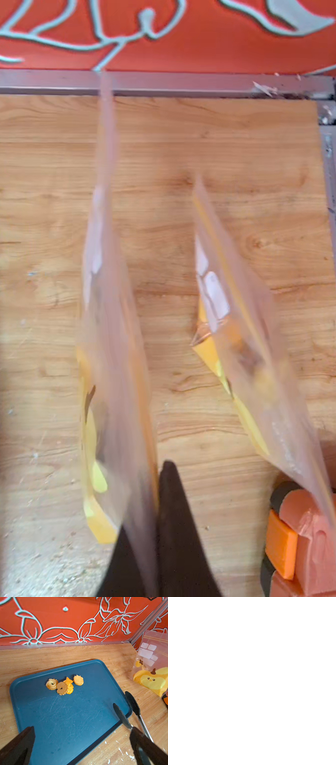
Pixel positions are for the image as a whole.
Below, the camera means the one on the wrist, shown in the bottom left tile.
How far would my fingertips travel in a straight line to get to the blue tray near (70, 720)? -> 208 mm
